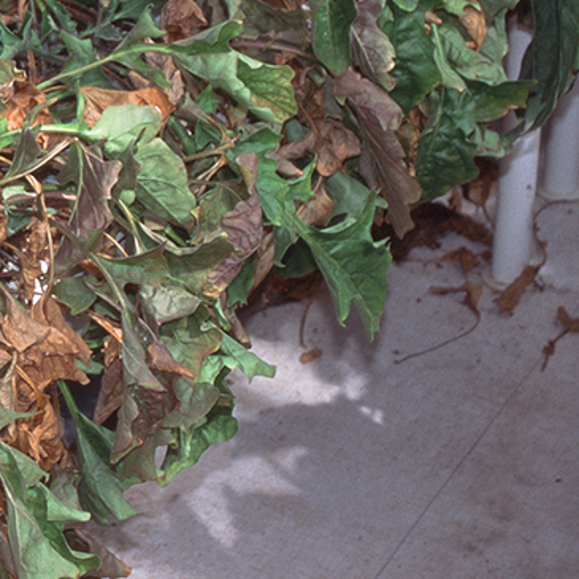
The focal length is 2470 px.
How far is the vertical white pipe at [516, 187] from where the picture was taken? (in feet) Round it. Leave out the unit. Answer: 10
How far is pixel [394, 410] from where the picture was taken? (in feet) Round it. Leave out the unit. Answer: 10
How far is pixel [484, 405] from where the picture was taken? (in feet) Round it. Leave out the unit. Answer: 10
